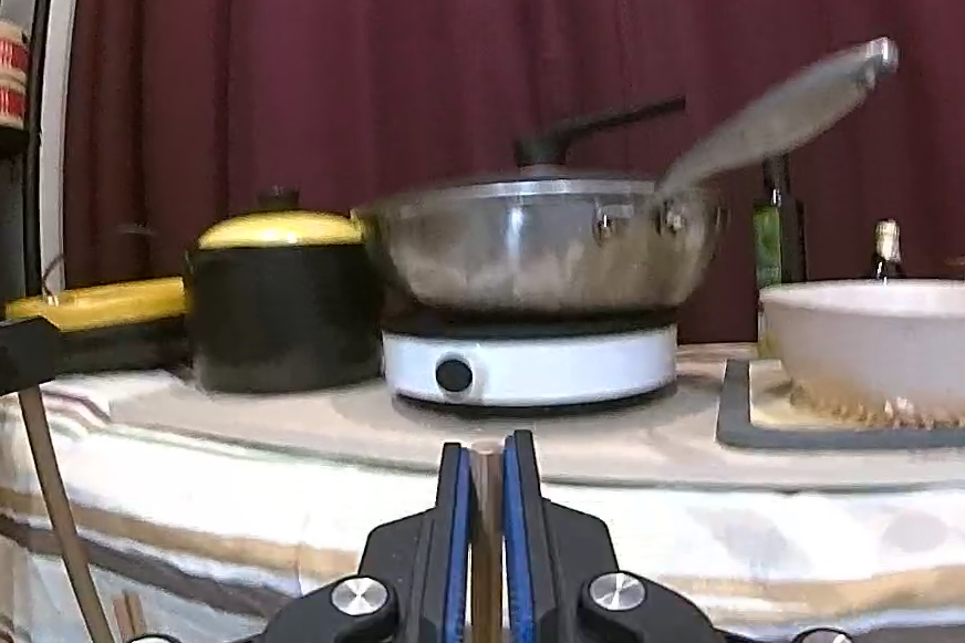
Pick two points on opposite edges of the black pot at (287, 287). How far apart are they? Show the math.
Real size: about 19.1 cm
Opposite edges: (193, 300), (382, 300)
Size in pixels = 382 - 193 = 189 px
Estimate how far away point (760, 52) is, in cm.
75.1
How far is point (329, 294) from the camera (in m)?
0.628
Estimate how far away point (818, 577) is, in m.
0.287
